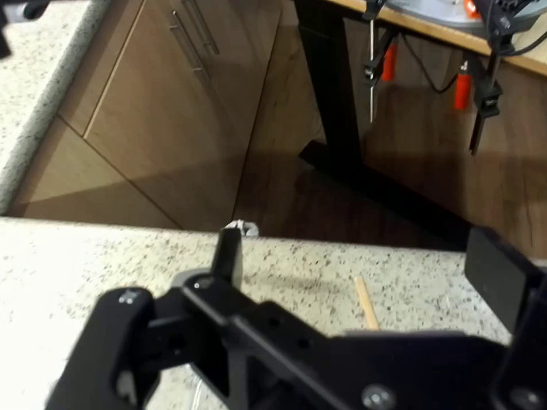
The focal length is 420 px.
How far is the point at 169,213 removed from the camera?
0.951 m

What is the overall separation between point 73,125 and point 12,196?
159mm

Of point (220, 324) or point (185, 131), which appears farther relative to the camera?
point (185, 131)

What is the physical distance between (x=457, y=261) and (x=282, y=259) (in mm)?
152

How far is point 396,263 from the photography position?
363 millimetres

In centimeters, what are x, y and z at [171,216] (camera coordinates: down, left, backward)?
(2.6, 23.3, -96.3)

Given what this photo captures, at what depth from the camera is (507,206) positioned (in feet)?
4.092

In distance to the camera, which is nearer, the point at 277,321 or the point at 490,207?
the point at 277,321

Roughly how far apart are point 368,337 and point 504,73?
5.495 feet

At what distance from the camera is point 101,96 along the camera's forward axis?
705mm

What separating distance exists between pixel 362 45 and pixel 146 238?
1550mm

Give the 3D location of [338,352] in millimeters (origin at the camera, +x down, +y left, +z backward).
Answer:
(29, -13, -82)

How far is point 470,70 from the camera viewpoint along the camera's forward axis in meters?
0.587

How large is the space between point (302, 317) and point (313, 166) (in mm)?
1117

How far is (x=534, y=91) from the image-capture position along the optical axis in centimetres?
141.4

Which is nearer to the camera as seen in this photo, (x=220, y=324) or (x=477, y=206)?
(x=220, y=324)

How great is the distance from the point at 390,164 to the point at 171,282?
3.725 feet

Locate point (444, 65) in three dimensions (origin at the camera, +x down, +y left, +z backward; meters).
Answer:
(-0.516, -0.634, -1.541)

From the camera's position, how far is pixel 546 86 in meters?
1.412

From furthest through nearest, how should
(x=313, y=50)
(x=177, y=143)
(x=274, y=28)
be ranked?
(x=274, y=28)
(x=177, y=143)
(x=313, y=50)

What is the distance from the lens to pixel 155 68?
86.1 cm

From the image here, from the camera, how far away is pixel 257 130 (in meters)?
1.581

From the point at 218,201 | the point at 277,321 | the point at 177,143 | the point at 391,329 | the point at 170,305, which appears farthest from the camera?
the point at 218,201
